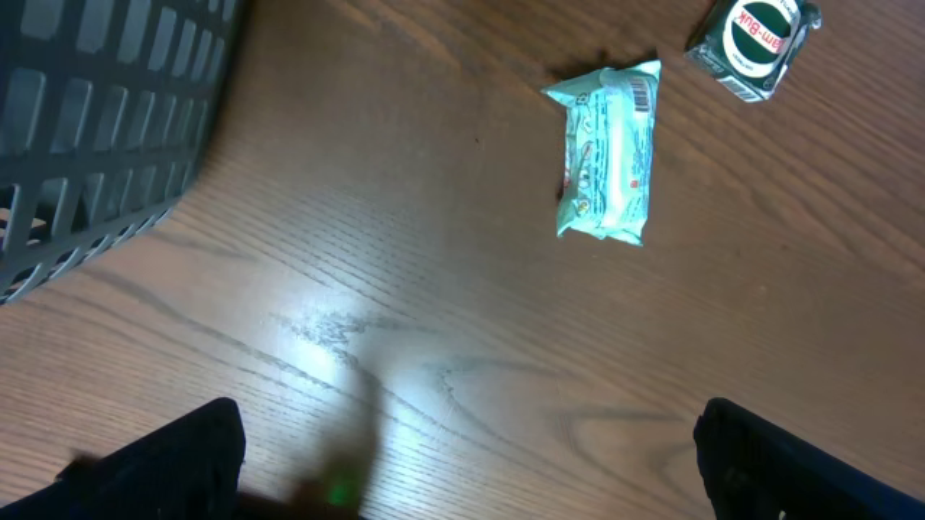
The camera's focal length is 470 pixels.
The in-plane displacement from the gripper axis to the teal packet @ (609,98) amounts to 9.1 centimeters right and 3.4 centimeters up.
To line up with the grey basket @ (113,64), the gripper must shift left.
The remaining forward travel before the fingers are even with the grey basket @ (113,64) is 11.2 centimeters.
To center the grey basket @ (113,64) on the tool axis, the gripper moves 12.8 centimeters left and 6.2 centimeters up.
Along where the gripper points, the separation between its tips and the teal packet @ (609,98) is 24.4 centimeters.
